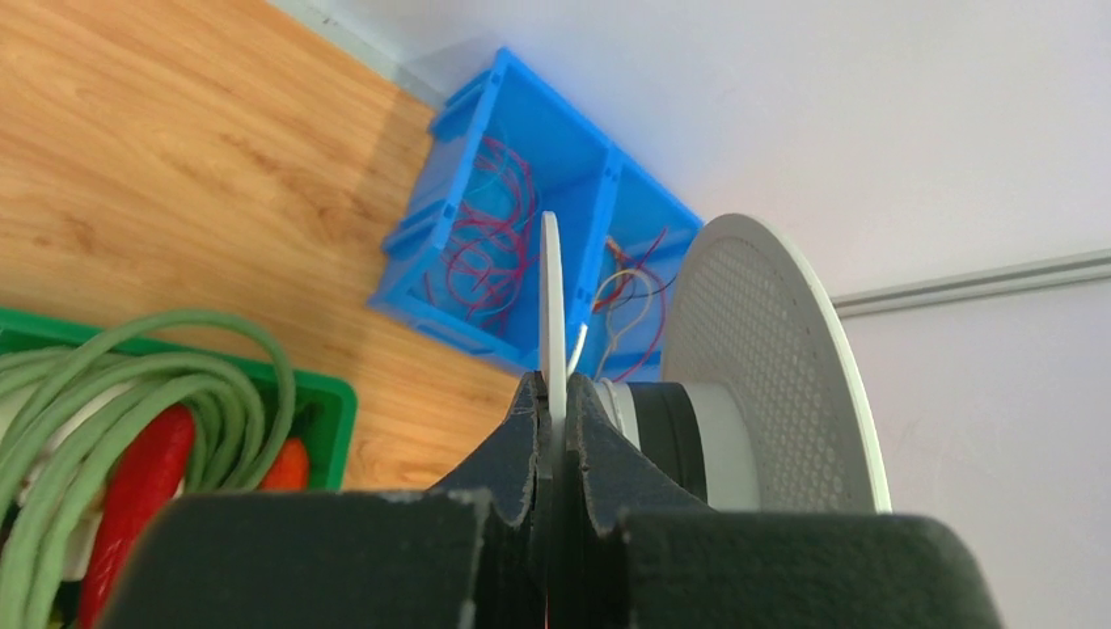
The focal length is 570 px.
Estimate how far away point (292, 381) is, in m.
0.370
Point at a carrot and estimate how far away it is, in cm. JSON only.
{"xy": [291, 461], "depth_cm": 38.1}
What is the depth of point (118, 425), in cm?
28.3
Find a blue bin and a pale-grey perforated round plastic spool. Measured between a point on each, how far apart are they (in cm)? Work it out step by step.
Blue bin: pixel (603, 197), depth: about 54.9 cm
Pale-grey perforated round plastic spool: pixel (757, 341), depth: about 16.6 cm
Offset in the image plane: about 12.7 cm
Depth offset = 54.9 - 16.6 = 38.3 cm
Distance = sqrt(offset in the image plane^2 + depth offset^2) = sqrt(12.7^2 + 38.3^2) = 40.4 cm
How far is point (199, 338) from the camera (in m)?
0.401
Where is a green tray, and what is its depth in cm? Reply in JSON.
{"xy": [29, 330], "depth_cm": 29.5}
